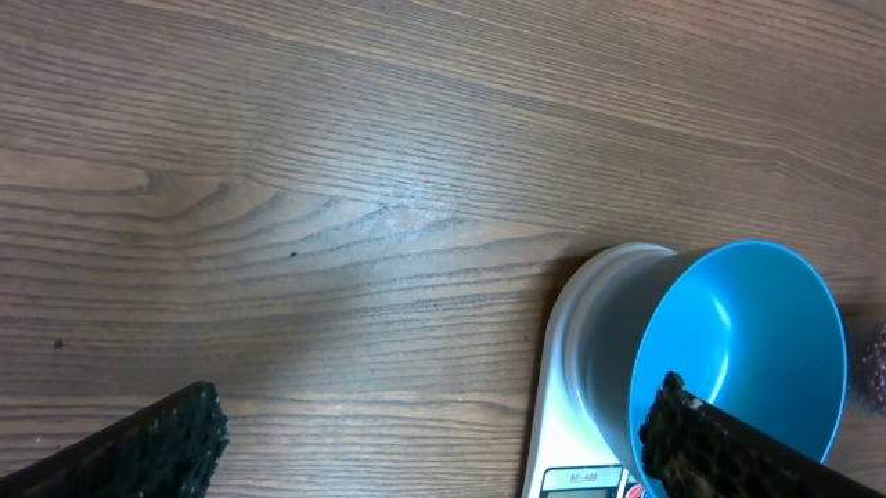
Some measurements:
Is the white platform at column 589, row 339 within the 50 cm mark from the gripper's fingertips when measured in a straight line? yep
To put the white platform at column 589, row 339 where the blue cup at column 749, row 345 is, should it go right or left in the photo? right
